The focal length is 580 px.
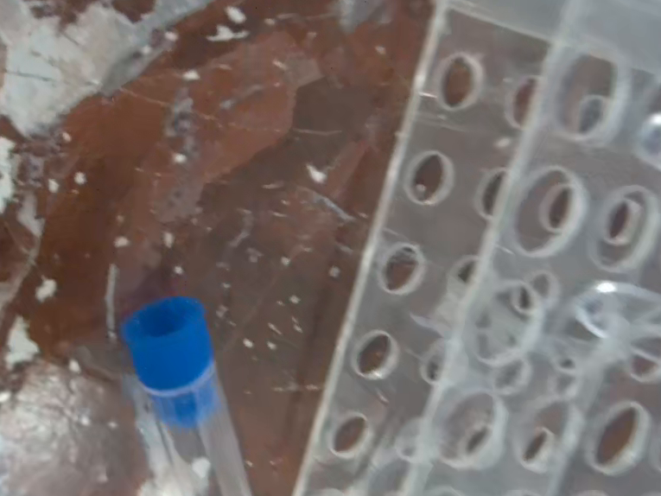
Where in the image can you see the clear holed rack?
(562, 317)

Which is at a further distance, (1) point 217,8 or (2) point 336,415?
(2) point 336,415

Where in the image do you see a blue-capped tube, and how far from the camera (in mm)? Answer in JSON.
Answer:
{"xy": [200, 468], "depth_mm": 133}

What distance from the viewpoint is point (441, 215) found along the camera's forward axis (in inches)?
5.72

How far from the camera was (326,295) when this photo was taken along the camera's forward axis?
0.450ft

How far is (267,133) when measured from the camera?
11.8 centimetres

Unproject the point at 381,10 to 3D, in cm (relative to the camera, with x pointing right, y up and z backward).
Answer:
(0.9, 4.5, -12.4)

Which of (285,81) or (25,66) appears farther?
(285,81)

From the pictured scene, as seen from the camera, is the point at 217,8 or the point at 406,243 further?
the point at 406,243

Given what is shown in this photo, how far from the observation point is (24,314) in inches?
3.99

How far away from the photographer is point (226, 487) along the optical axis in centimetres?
13.9

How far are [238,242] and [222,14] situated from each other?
43mm

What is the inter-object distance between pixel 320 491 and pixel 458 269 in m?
0.059

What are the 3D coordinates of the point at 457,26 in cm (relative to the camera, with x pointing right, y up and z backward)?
(2.4, 4.3, -13.3)

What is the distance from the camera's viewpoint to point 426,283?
149mm

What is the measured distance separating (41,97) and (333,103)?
0.059 m

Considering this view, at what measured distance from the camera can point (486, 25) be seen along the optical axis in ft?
0.446

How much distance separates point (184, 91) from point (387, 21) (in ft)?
0.146

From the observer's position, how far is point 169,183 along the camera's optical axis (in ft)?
0.361
